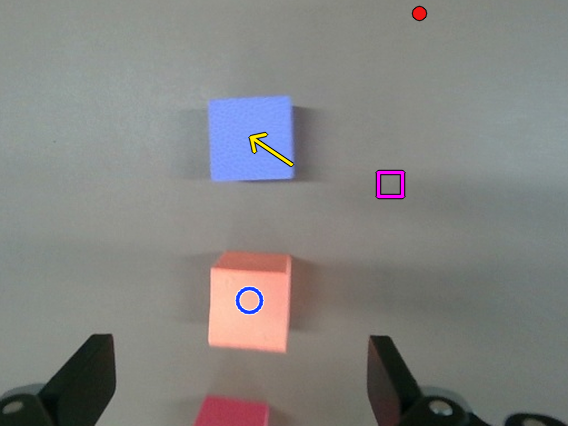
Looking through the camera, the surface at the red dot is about 35.1 cm away.
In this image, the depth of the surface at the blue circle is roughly 33.3 cm.
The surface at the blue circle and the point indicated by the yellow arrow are 12.4 cm apart.
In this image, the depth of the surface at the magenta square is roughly 37.3 cm.
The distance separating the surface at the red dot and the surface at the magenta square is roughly 14.2 cm.
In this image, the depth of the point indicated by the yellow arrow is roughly 31.5 cm.
